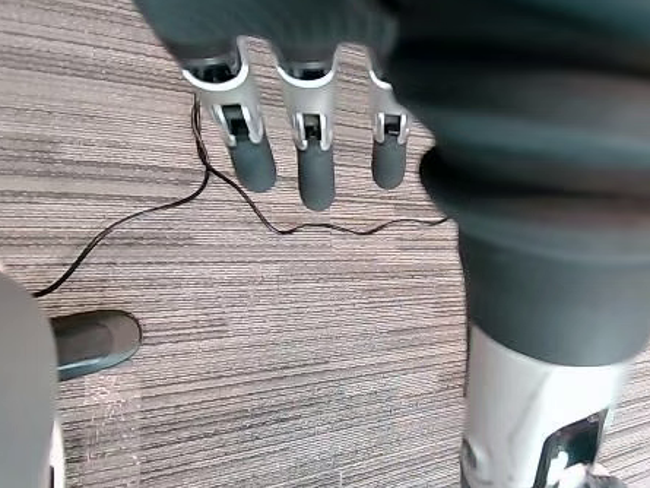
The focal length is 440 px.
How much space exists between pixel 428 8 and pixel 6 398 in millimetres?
170

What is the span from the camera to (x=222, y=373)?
644 mm

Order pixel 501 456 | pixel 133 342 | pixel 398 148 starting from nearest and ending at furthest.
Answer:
pixel 501 456
pixel 398 148
pixel 133 342

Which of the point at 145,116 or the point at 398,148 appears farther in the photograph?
the point at 145,116

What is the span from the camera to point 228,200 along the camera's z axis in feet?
2.214

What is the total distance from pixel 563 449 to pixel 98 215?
641 mm

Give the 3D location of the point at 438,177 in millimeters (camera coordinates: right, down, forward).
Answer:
(18, -10, 67)

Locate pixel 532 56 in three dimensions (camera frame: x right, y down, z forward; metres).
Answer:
(0.025, -0.022, 0.052)

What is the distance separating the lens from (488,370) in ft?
0.249

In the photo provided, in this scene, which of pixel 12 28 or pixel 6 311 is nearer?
pixel 6 311

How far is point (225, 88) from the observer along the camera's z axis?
138mm

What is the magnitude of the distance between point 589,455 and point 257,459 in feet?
2.103

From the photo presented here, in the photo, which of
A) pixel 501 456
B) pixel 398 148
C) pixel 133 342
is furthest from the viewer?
pixel 133 342

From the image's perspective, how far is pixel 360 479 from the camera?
669 millimetres

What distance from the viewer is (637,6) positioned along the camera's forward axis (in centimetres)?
4.6

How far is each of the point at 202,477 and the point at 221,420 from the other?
77 mm

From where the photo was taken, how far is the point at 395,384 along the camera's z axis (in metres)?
0.704

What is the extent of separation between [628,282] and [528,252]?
1.5 cm

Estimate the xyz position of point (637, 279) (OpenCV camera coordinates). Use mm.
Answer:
(44, 5, 57)

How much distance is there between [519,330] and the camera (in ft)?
0.225

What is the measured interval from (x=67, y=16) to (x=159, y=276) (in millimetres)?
344

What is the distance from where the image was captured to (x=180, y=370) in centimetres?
63.2
